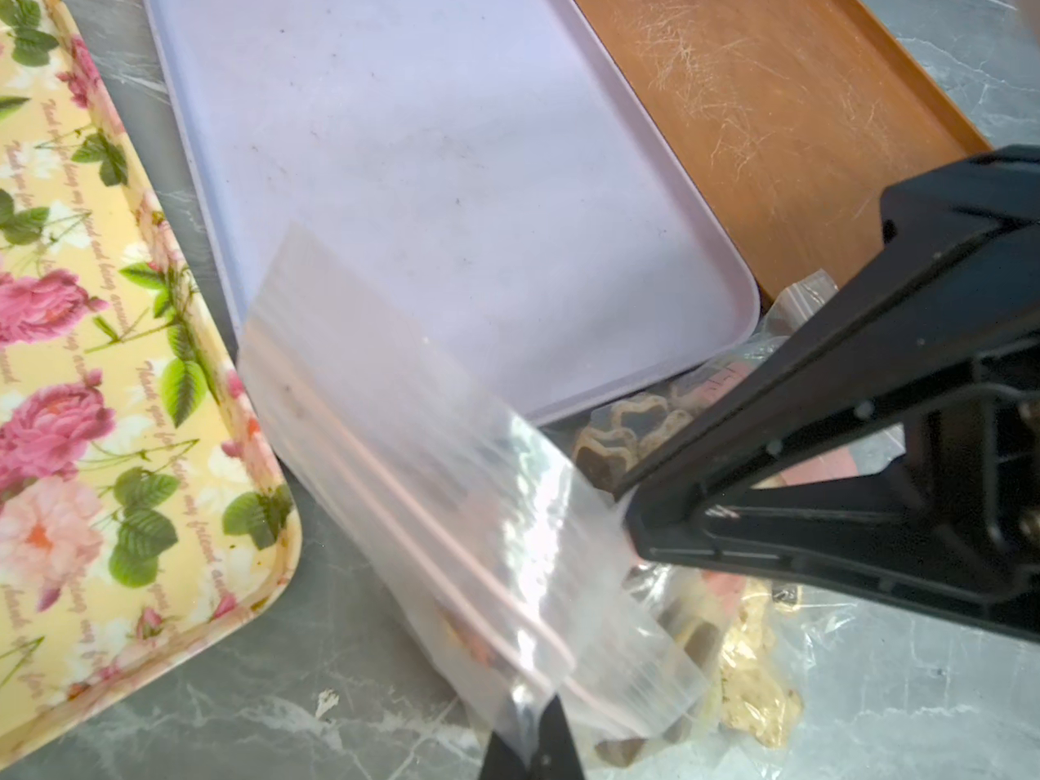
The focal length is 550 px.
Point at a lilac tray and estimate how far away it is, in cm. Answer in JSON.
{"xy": [412, 111], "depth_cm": 27.7}
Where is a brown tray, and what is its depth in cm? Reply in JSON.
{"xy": [798, 115], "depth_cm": 33.8}
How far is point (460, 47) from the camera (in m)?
0.302
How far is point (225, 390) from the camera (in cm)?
19.1
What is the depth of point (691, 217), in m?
0.281
